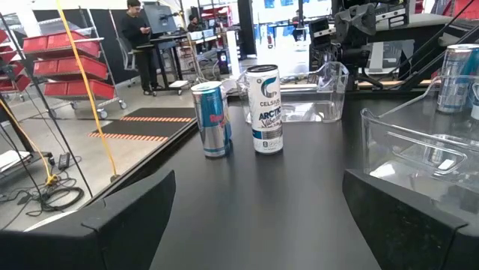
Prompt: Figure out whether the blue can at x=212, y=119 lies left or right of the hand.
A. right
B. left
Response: B

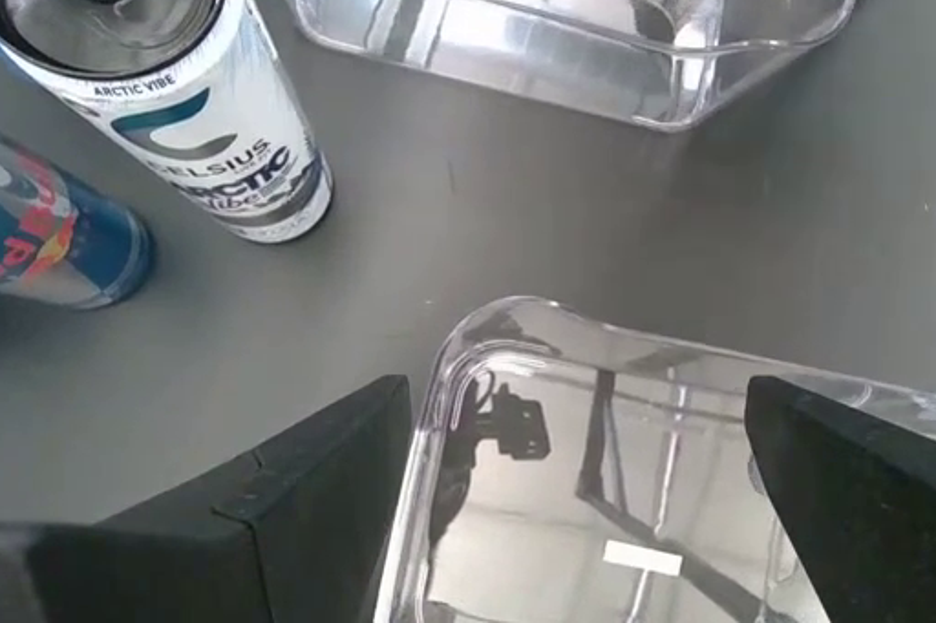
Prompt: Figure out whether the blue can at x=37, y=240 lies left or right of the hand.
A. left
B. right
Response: A

